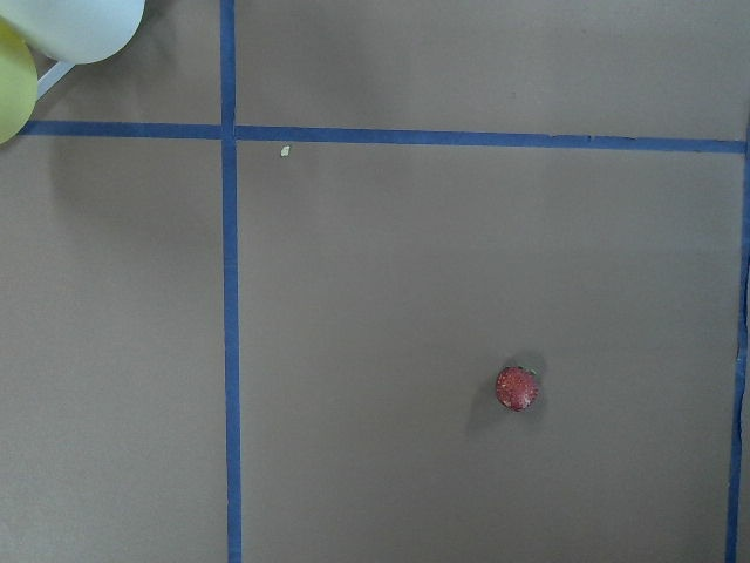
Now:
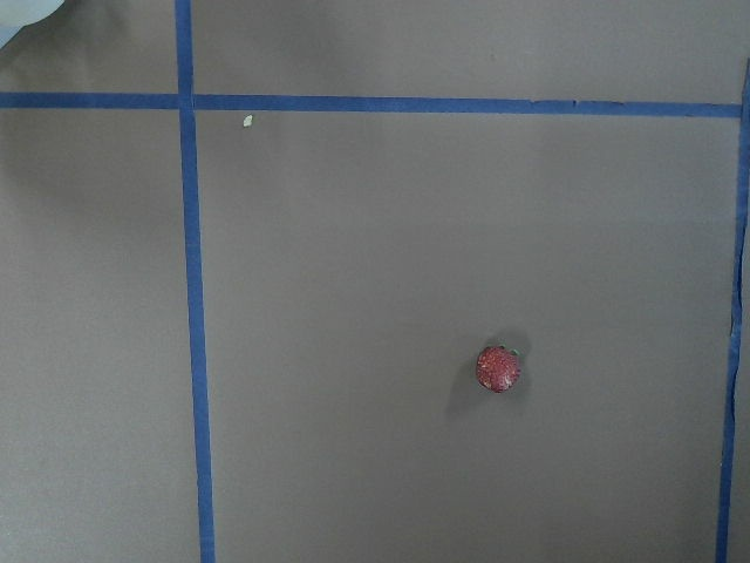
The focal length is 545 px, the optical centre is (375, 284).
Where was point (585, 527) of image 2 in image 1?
[598, 543]
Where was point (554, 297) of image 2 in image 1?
[570, 320]
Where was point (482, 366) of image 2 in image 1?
[501, 385]
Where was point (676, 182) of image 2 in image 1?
[685, 213]
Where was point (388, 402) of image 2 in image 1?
[411, 419]
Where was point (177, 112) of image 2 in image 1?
[219, 141]
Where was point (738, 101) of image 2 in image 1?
[743, 138]
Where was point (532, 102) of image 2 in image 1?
[550, 137]
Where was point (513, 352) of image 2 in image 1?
[531, 372]
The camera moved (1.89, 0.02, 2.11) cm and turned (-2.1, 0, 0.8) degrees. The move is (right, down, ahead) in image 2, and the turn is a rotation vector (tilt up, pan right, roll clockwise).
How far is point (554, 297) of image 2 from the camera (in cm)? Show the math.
Same point in image 1: (570, 320)
Lens distortion: small
Without the rotation = (570, 320) rotated by (2.1, 0, -0.8) degrees = (570, 297)
Parallax in x = 570 - 554 = 16 px
Pixels from centre = 570 - 375 = 195 px
Depth = (focal length * move right - pixels from centre * move ahead) / parallax = (545 * 1.89 - 195 * 2.11) / 16 = (1030.05 - 411.45) / 16 = 618.6 / 16 = 38.7 cm
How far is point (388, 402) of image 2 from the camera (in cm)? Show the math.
Same point in image 1: (411, 419)
Lens distortion: small
Without the rotation = (411, 419) rotated by (2.1, 0, -0.8) degrees = (412, 397)
Parallax in x = 412 - 388 = 24 px
Pixels from centre = 412 - 375 = 37 px
Depth = (focal length * move right - pixels from centre * move ahead) / parallax = (545 * 1.89 - 37 * 2.11) / 24 = (1030.05 - 78.07) / 24 = 951.98 / 24 = 39.7 cm
